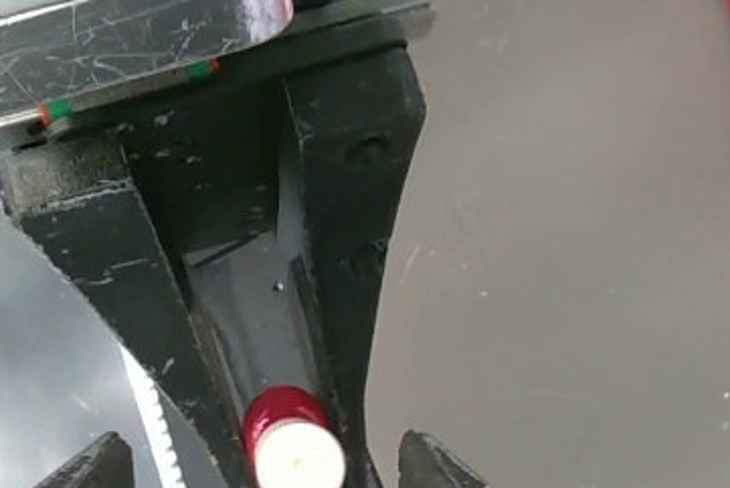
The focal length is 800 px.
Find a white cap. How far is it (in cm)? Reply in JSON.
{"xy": [298, 454], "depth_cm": 15.7}
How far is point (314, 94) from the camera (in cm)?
12.9
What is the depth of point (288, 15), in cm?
8.7
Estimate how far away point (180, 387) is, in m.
0.172
